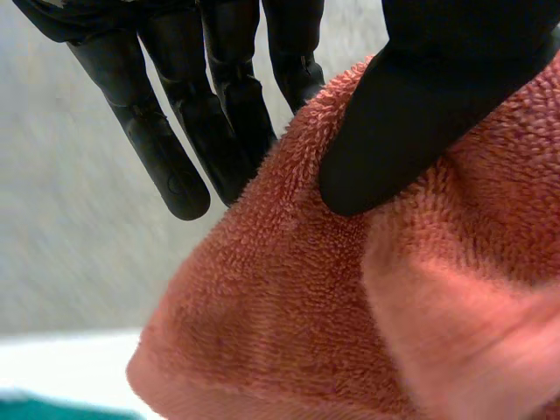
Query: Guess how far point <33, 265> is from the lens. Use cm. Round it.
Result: Around 57 cm.
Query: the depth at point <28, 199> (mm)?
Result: 560 mm or so.
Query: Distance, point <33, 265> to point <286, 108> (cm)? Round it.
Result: Straight line: 54 cm.
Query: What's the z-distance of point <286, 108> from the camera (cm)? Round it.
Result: That's 71 cm.
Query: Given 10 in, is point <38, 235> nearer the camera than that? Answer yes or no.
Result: No
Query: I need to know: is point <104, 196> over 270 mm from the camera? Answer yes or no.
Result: Yes
